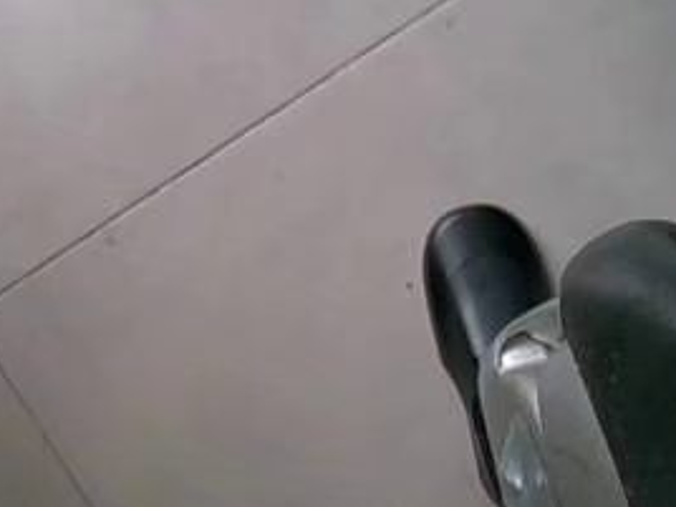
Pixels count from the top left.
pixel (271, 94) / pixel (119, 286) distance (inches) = 6
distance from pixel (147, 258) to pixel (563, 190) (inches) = 10
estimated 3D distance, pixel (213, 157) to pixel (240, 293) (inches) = 4
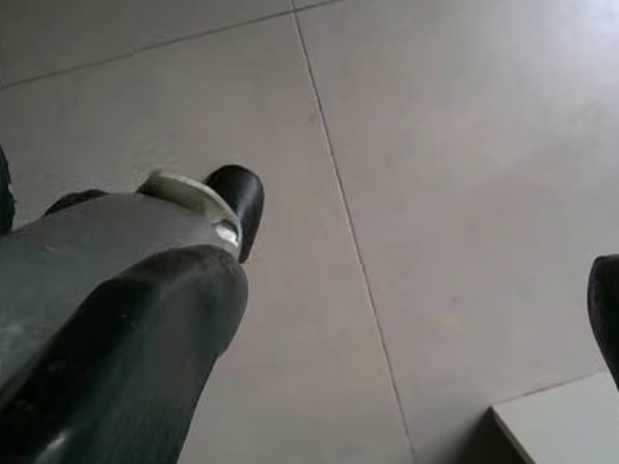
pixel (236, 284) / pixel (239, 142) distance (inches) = 20
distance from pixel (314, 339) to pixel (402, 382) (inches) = 5
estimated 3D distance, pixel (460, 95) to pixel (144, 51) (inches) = 14
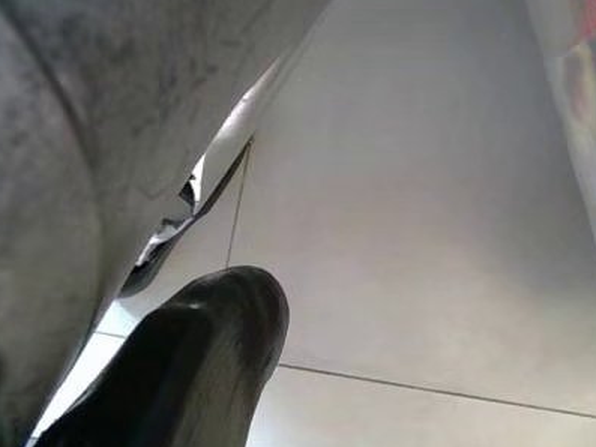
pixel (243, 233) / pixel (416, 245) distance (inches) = 7
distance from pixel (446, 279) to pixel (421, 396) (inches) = 5
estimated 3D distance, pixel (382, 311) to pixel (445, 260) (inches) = 3
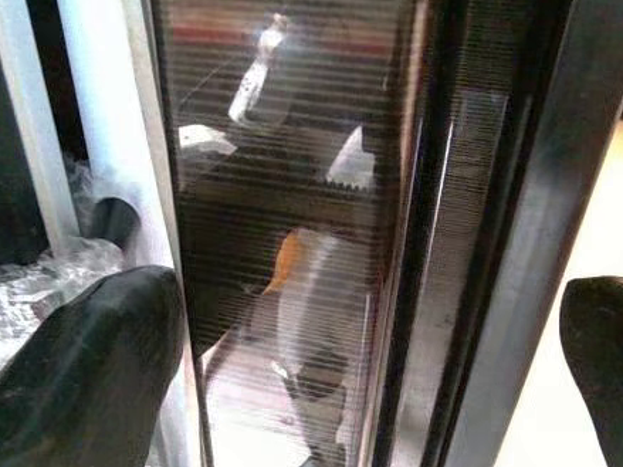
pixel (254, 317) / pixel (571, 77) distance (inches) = 2
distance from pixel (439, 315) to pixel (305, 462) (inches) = 2
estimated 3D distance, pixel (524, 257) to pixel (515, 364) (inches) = 1
